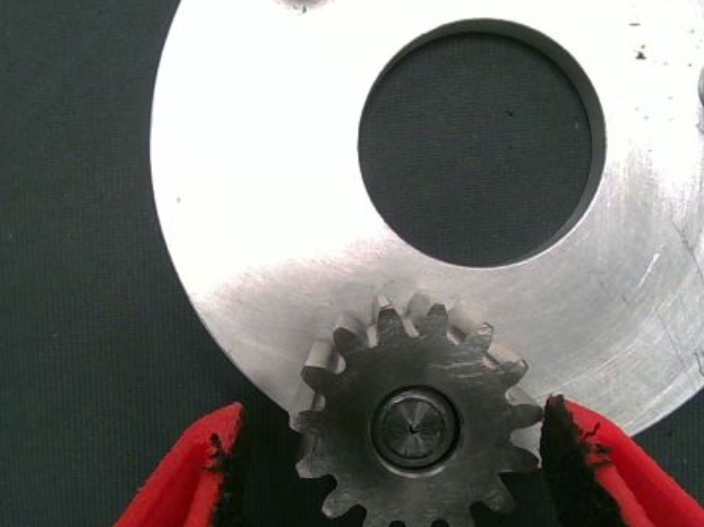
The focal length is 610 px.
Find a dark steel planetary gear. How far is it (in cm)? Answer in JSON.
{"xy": [412, 418], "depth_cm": 9.3}
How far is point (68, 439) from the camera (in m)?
0.131
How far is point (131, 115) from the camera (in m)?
0.128
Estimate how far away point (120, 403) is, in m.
0.130
